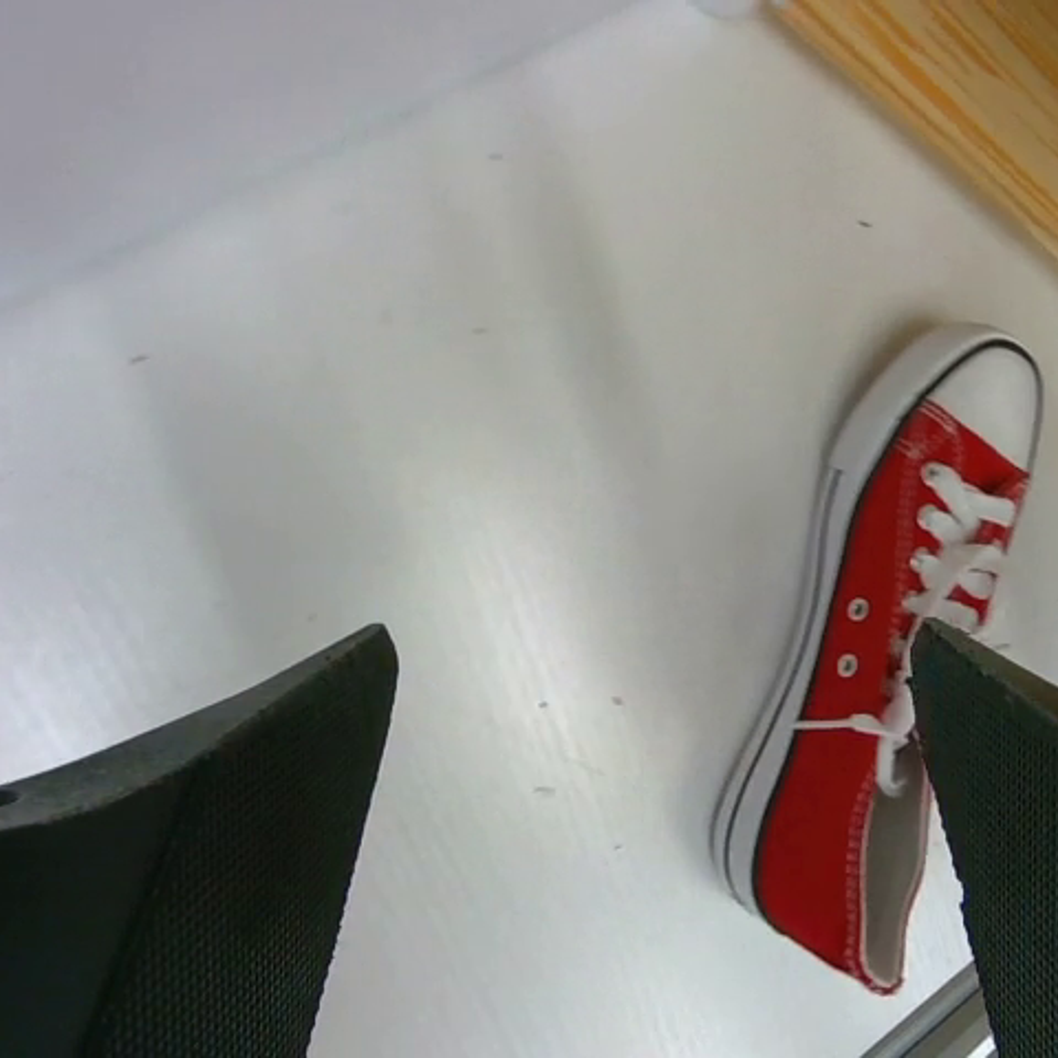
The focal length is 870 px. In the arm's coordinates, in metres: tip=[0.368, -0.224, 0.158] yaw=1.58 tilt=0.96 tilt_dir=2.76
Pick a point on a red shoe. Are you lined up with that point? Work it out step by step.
Red shoe: at (823, 816)
Going straight down, the gripper lands at: (437, 583)
Gap right in the picture ≈ 0.120 m
Gap up in the picture ≈ -0.083 m
Picture right, in the arm's axes = (cos(yaw), sin(yaw)) = (cos(1.58), sin(1.58)) = (-0.009, 1.000)
Picture up, in the arm's axes = (-sin(yaw), cos(yaw)) = (-1.000, -0.009)
Move = gap right × picture right + gap up × picture up = 0.120 × (-0.009, 1.000) + (-0.083) × (-1.000, -0.009) = (0.082, 0.121) m
Target = tip + move = (0.368, -0.224) + (0.082, 0.121) = (0.450, -0.103) m
Length of the move = √(0.082² + 0.121²) = 0.146 m
Lined up (within 0.02 m)? 0.146 ≥ 0.02, so no
